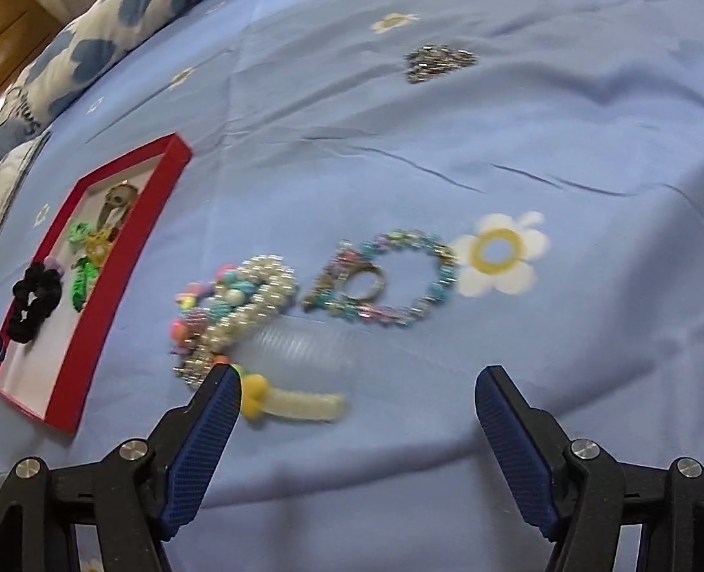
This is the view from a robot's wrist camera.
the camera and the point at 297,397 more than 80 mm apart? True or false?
True.
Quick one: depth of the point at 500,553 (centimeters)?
~11 cm.
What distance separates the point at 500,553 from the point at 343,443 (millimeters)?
~77 mm.
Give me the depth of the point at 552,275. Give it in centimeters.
~15 cm.
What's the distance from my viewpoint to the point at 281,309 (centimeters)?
~21 cm.
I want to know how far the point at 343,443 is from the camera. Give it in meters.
~0.16 m.
